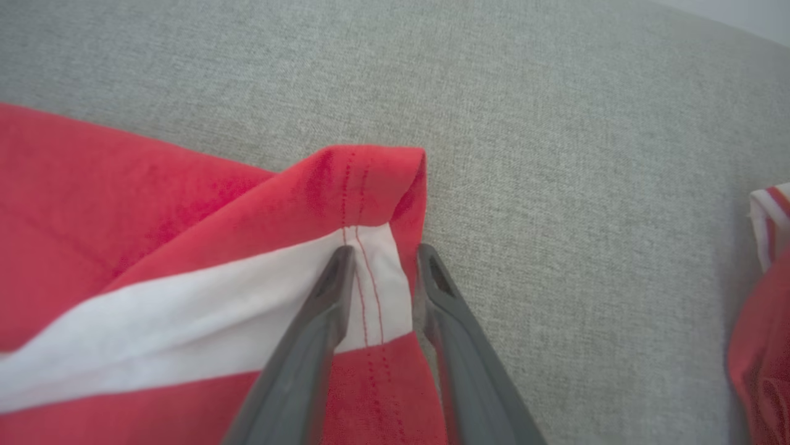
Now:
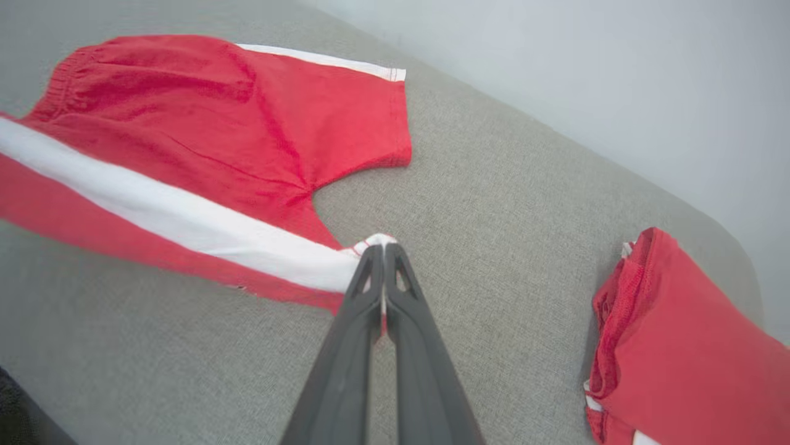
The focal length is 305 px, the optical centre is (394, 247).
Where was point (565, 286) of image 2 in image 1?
[670, 357]
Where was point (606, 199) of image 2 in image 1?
[694, 92]
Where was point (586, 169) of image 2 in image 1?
[636, 33]
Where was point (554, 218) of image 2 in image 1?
[608, 184]
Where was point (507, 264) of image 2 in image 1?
[533, 362]
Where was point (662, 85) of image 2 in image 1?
out of view
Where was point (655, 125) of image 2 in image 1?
out of view
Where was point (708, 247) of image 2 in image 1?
out of view
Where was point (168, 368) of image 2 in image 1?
out of view
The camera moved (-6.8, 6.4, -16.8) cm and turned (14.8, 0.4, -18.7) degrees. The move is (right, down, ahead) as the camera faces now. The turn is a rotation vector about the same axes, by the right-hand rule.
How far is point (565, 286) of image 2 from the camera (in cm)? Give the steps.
Match in image 1: (670, 357)
Lens distortion: too large to triangulate
Depth ≈ 26.1 cm
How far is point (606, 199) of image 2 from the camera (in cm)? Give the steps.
Match in image 1: (694, 92)
Lens distortion: too large to triangulate
Depth ≈ 32.2 cm
